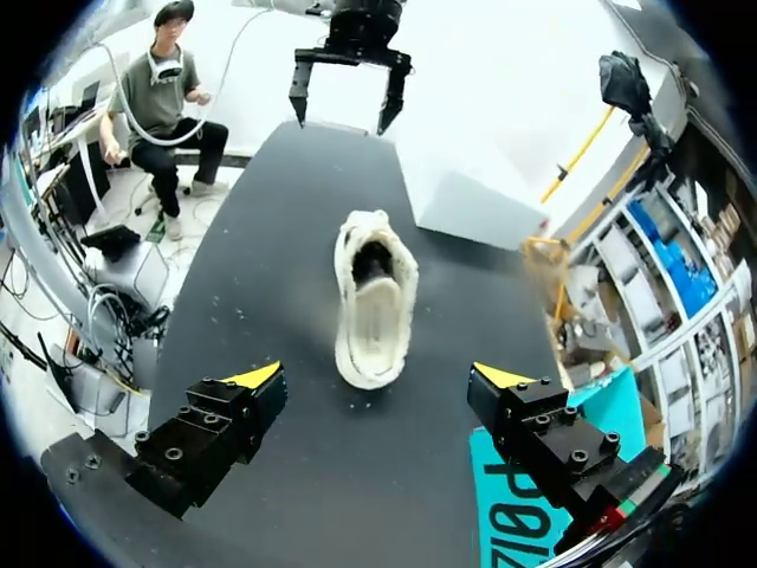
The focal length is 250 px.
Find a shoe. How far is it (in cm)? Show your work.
Pixel: (375, 297)
Endpoints: (340, 300), (416, 299)
Apparent span = √((416 − 340)² + (300 − 299)²) = 76 px
True span ≈ 8.8 cm
Distance = focal length × true span ÷ apparent span = 250 × 8.8 ÷ 76 = 28.9 cm
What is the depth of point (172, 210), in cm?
103.7
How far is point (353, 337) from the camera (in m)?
0.280
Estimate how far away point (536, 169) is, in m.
1.611
